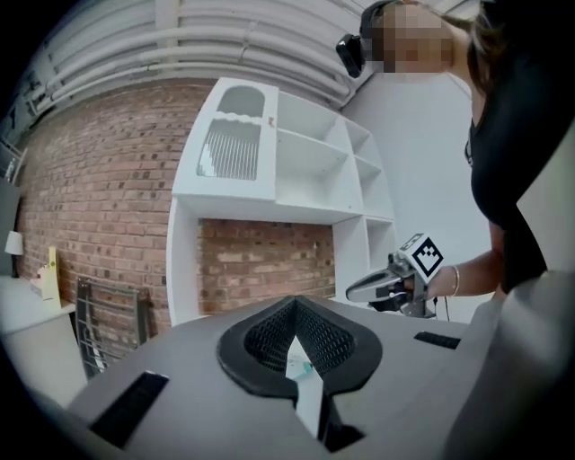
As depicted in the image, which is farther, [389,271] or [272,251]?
[272,251]

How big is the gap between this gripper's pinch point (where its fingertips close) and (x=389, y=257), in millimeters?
240

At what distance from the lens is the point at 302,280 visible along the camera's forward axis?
29.33 inches

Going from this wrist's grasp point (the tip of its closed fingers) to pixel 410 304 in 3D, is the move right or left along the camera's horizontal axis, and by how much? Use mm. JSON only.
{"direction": "right", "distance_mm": 206}

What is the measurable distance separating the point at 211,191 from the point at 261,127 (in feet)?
1.020

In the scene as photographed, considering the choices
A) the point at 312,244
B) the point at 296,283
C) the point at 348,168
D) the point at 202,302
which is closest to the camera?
the point at 202,302

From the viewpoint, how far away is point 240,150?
39.5 cm

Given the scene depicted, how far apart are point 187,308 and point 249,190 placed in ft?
1.434

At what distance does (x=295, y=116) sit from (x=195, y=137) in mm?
599

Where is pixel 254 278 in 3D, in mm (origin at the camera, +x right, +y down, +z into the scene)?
(-189, 251, 645)

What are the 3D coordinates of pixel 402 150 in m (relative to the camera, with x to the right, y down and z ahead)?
(0.757, -0.544, 0.711)

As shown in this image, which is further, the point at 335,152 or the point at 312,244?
the point at 312,244

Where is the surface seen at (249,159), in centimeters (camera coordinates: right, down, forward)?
(-13.9, -22.5, 40.0)

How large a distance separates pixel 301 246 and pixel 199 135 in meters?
0.695

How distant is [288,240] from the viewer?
75.3cm

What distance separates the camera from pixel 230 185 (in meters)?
0.358

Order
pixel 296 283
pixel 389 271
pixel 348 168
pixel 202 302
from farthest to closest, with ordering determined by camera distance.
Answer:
pixel 296 283 > pixel 348 168 > pixel 202 302 > pixel 389 271

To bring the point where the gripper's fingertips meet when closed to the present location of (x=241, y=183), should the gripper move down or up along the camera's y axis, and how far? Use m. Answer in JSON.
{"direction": "up", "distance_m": 0.185}

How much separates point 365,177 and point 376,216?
360 millimetres

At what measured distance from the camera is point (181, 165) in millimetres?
309

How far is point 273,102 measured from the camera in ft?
1.552

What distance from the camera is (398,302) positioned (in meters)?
0.209

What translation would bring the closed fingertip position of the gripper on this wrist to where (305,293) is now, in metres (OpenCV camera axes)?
(0.069, 0.319, 0.628)

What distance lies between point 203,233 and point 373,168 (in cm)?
100.6

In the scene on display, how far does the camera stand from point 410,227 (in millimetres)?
688

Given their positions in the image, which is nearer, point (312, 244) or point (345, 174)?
point (345, 174)

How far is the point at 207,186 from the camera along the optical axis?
1.095ft
